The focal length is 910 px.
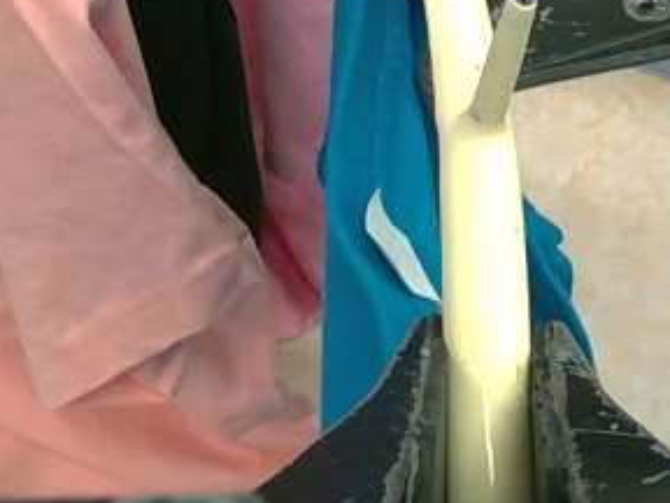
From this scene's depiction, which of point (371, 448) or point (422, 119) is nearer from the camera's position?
point (371, 448)

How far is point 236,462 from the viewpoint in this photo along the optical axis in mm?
611

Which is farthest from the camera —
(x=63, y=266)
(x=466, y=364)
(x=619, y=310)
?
(x=619, y=310)

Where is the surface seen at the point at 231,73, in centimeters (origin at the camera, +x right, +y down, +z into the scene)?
(-4.8, -8.5, 44.3)

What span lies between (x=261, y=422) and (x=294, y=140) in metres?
0.181

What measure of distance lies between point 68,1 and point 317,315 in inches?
16.84

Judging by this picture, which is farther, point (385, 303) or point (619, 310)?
point (619, 310)

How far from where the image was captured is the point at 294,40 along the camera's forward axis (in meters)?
0.487

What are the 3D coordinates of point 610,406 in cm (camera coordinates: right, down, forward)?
(3.2, 1.8, 10.2)

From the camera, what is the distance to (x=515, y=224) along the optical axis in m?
0.134

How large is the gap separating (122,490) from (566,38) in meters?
0.494

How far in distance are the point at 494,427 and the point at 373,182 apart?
0.299ft

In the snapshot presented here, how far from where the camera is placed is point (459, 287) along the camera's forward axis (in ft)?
0.424

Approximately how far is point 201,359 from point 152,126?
0.219m

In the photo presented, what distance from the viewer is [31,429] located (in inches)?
24.21

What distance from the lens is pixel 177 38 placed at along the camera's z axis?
401 mm

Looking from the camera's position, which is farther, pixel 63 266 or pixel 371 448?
pixel 63 266

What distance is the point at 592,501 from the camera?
7.5 centimetres

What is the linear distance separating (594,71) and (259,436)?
0.436 m

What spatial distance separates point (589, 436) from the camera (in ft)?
0.305

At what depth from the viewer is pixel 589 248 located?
70.9 cm

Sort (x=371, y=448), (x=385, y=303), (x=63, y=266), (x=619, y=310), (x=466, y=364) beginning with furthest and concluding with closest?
(x=619, y=310) → (x=63, y=266) → (x=385, y=303) → (x=466, y=364) → (x=371, y=448)

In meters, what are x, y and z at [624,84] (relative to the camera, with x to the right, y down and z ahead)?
(0.268, -0.155, 0.812)
